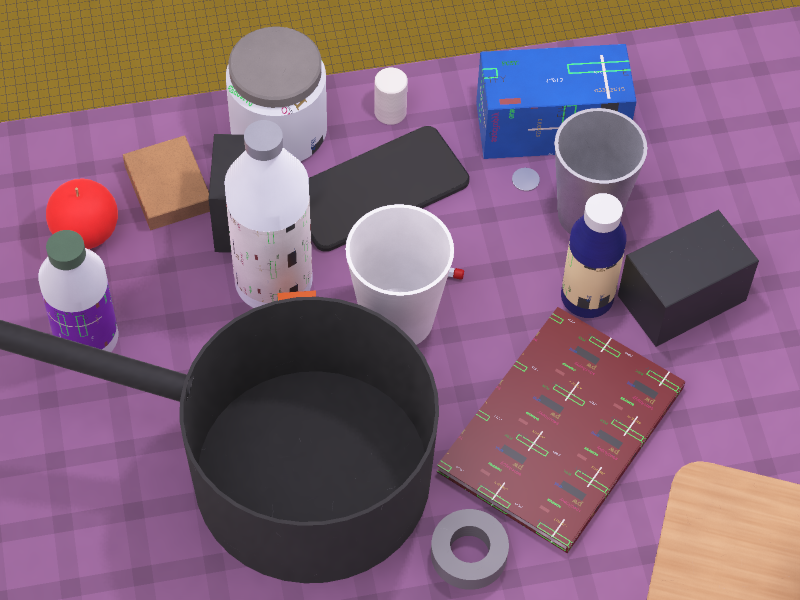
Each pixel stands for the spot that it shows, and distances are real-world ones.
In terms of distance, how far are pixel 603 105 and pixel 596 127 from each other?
0.037m

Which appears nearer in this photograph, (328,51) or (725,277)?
(725,277)

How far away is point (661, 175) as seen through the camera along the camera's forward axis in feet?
5.794

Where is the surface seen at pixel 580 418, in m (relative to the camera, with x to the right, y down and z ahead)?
(0.150, 0.098, 1.622)

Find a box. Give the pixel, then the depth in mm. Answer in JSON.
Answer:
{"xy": [546, 94], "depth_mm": 1717}

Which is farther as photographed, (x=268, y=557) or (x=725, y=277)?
(x=725, y=277)

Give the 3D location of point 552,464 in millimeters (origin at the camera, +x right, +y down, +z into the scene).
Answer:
(125, 134, 1599)

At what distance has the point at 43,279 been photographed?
61.91 inches

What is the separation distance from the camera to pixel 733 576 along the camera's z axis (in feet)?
4.572

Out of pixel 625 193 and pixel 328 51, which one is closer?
pixel 625 193

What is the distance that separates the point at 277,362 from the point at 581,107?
13.92 inches

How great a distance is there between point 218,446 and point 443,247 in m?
0.247

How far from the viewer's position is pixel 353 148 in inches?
69.92

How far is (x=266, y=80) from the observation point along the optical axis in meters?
1.688

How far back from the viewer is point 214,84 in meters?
2.859

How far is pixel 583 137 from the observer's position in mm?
1696

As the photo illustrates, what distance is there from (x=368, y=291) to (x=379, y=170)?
20.5 cm

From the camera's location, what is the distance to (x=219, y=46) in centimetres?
289.6
